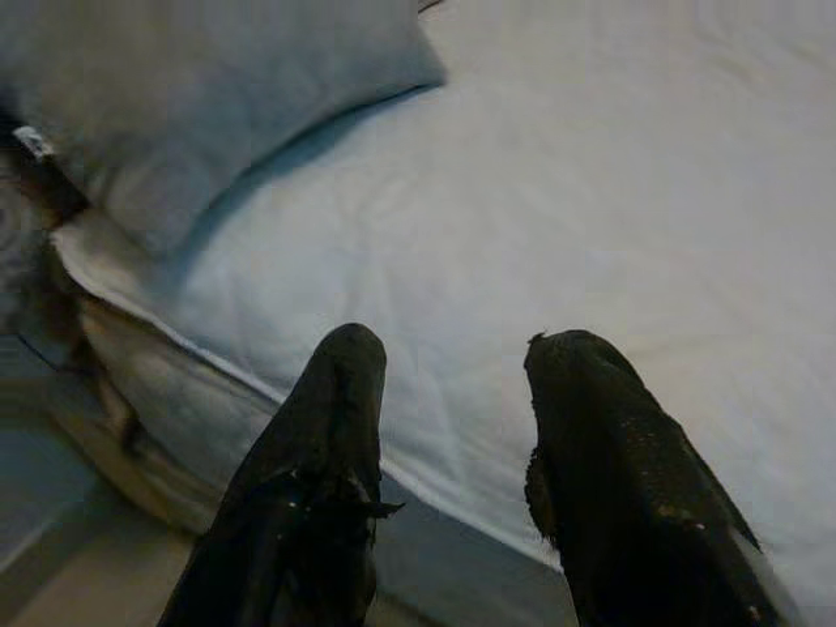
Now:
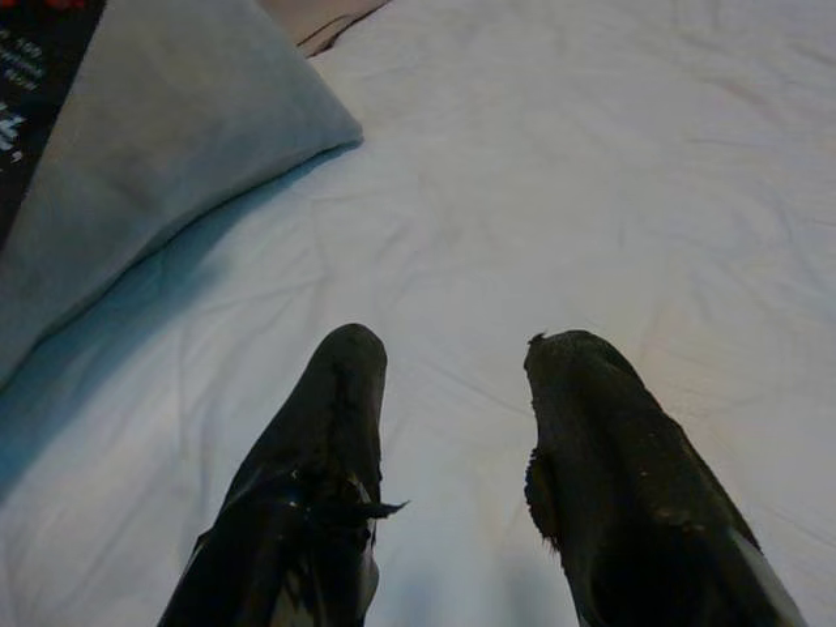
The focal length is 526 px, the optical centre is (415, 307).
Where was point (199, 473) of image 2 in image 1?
[368, 238]
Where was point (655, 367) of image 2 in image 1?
[650, 207]
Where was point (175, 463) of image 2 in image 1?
[353, 232]
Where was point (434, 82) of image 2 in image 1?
[499, 51]
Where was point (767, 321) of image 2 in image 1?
[725, 191]
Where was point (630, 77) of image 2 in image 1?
[648, 56]
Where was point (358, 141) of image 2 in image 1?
[444, 82]
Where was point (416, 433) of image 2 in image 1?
[500, 226]
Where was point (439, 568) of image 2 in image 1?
[517, 282]
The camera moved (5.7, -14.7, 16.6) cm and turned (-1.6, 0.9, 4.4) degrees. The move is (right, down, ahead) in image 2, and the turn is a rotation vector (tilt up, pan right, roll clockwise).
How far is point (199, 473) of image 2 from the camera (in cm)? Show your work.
Match in image 1: (368, 238)
Lens distortion: small
With the camera's turn undone = (368, 238) rotated by (1.6, -0.9, -4.4) degrees = (354, 227)
Shift in y = 227 − 473 = -246 px
Pixels from centre = 227 − 307 = -80 px
Depth = (focal length × move down − pixels from centre × move ahead) ÷ shift = (526 × (-14.7) − (-80) × 16.6) ÷ (-246) = (-7732.2 − (-1328)) ÷ (-246) = -6404.2 ÷ (-246) = 26.0 cm
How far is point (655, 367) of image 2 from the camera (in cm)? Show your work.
Match in image 1: (650, 207)
Lens distortion: small
With the camera's turn undone = (650, 207) rotated by (1.6, -0.9, -4.4) degrees = (633, 175)
Shift in y = 175 − 367 = -192 px
Pixels from centre = 175 − 307 = -132 px
Depth = (focal length × move down − pixels from centre × move ahead) ÷ shift = (526 × (-14.7) − (-132) × 16.6) ÷ (-192) = (-7732.2 − (-2191.2)) ÷ (-192) = -5541 ÷ (-192) = 28.9 cm
